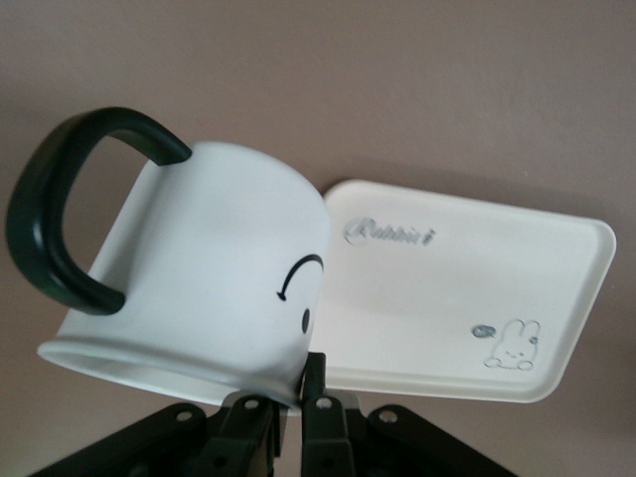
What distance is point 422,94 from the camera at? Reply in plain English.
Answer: The range from the camera to point 422,94 is 0.333 meters.
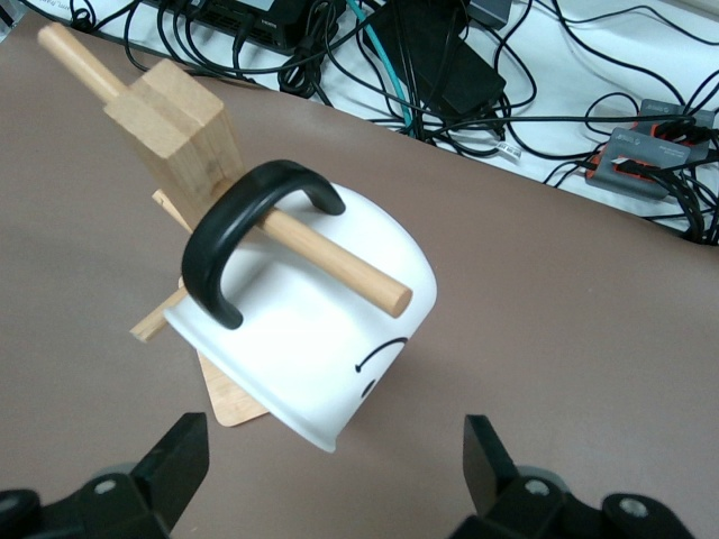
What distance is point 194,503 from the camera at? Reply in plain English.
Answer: The range from the camera to point 194,503 is 0.395 meters.
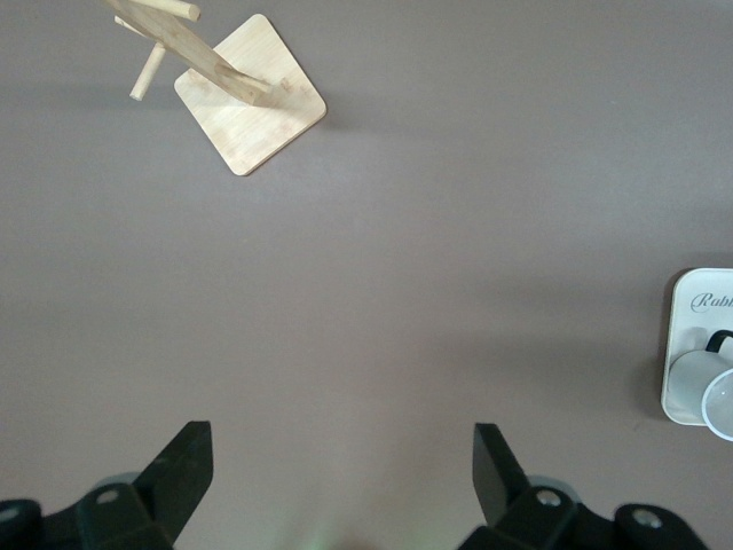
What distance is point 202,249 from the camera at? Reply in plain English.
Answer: The range from the camera to point 202,249 is 0.655 meters.
